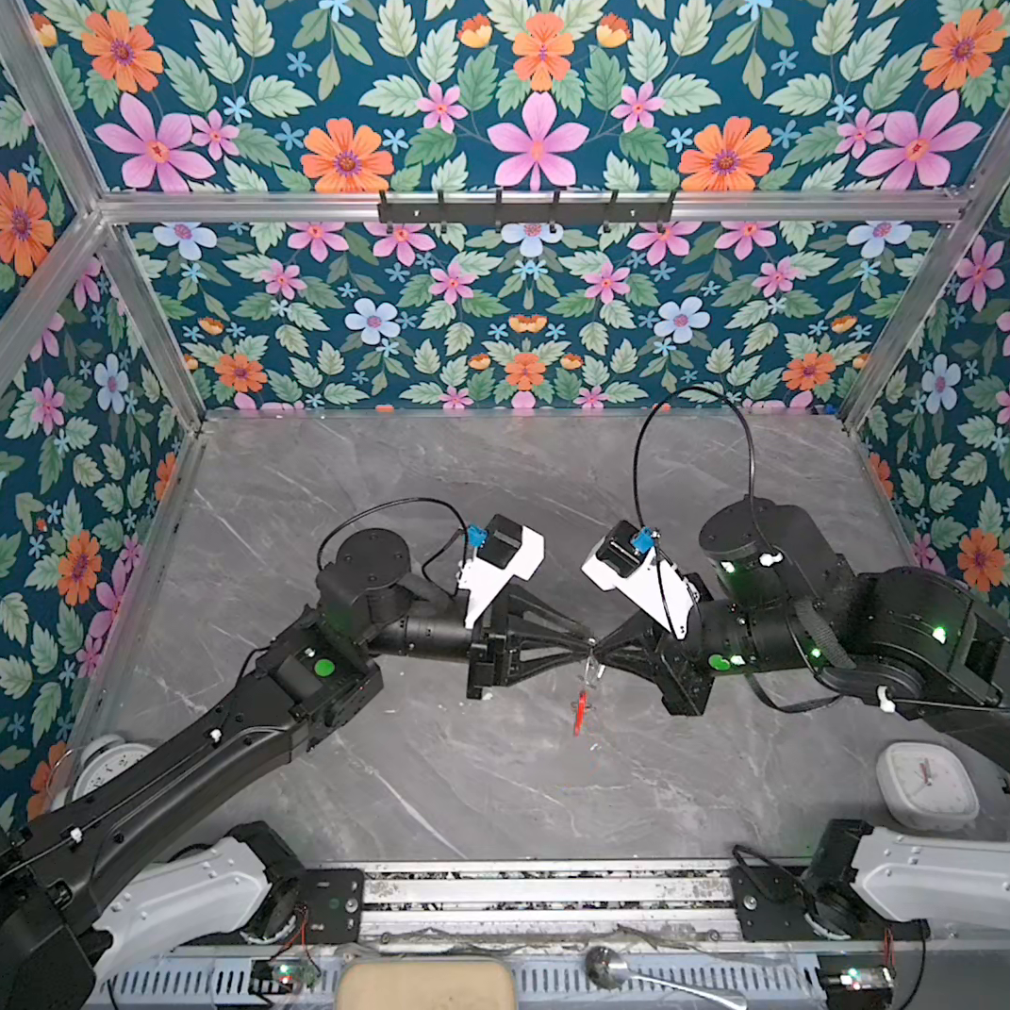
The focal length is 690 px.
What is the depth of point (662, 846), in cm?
79.6
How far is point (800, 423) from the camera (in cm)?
122.9
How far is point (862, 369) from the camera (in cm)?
119.3
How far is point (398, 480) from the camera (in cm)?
114.7
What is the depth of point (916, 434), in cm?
110.4
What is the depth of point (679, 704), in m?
0.521
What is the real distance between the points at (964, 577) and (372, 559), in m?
0.908
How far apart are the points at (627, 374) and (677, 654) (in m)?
0.761
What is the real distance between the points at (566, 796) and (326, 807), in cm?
28.8
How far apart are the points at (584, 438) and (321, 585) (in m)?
0.754
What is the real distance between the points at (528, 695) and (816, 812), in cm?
36.6
